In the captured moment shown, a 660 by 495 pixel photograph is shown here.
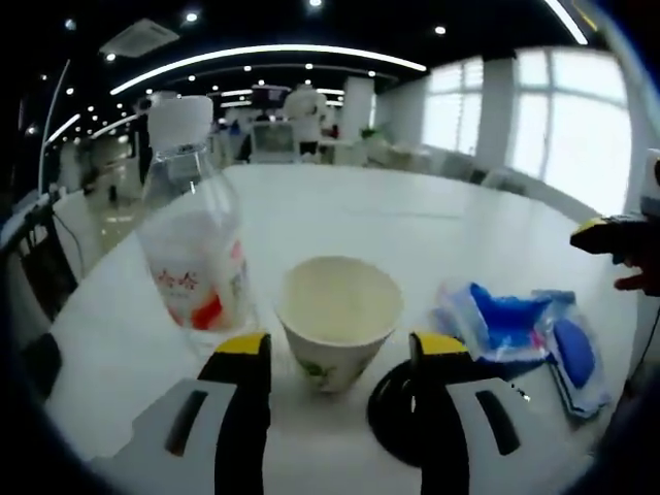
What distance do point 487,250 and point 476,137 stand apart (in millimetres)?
3225

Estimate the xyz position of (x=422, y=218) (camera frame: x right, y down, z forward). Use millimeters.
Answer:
(185, -52, 458)

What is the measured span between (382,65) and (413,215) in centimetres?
532.1

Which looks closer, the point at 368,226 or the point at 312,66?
the point at 368,226

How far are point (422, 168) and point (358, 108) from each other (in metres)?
3.180

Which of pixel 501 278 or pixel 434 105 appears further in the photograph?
pixel 434 105

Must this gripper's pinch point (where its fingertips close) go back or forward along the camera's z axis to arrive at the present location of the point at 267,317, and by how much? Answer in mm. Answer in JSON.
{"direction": "forward", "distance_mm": 65}

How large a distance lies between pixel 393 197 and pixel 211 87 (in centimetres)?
604.1

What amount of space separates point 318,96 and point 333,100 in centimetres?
334.8

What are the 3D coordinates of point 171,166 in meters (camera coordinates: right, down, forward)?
(-0.069, -0.031, 0.068)

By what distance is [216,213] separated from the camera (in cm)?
8.7

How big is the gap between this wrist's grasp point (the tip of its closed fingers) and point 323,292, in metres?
0.022

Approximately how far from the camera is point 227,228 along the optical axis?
0.310 ft

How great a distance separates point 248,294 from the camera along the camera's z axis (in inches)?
4.36

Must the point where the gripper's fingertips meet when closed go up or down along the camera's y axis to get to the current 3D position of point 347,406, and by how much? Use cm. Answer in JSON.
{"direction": "down", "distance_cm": 6.4}

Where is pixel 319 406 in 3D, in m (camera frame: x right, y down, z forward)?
(-0.013, 0.114, 0.119)

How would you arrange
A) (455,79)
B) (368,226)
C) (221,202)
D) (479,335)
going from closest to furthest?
(221,202), (479,335), (368,226), (455,79)

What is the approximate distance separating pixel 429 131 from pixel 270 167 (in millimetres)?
3995

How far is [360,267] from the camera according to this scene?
0.138 meters

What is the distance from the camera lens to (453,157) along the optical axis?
2145 millimetres

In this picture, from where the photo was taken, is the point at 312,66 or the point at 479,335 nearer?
the point at 479,335

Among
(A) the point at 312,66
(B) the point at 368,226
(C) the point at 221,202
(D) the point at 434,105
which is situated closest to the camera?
(C) the point at 221,202

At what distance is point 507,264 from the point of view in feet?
1.008

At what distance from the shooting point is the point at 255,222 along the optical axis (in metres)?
0.372

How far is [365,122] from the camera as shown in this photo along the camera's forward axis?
16.511ft

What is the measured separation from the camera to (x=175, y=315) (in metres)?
0.089

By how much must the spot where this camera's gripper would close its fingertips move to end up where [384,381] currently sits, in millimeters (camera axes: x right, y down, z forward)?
(36, 51, 10)
